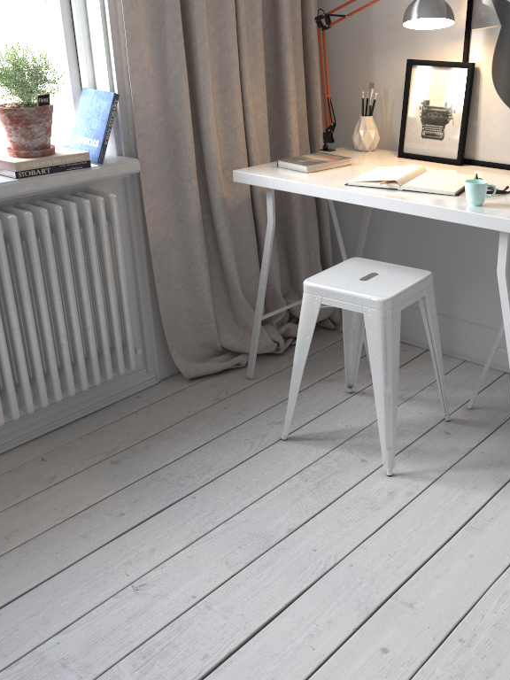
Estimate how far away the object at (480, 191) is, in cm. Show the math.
Edges: (465, 191), (496, 191)
Physical size: about 8.7 cm
Size in pixels = 496 - 465 = 31 px
Focal length: about 790 px
Depth = focal length * physical size / size in pixels = 790 * 8.7 / 31 = 221.7 cm
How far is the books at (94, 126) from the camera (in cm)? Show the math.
Edges: (107, 91), (92, 162)
Physical size: about 22.6 cm
Size in pixels = sqrt((107 - 92)^2 + (162 - 91)^2) = 73 px
Depth = focal length * physical size / size in pixels = 790 * 22.6 / 73 = 244.6 cm
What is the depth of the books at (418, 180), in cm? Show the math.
Edges: (348, 180), (462, 191)
Physical size: about 35.4 cm
Size in pixels = sqrt((462 - 348)^2 + (191 - 180)^2) = 115 px
Depth = focal length * physical size / size in pixels = 790 * 35.4 / 115 = 243.2 cm
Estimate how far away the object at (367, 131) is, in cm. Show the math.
Edges: (366, 115), (366, 151)
Physical size: about 13.3 cm
Size in pixels = 151 - 115 = 36 px
Depth = focal length * physical size / size in pixels = 790 * 13.3 / 36 = 291.9 cm
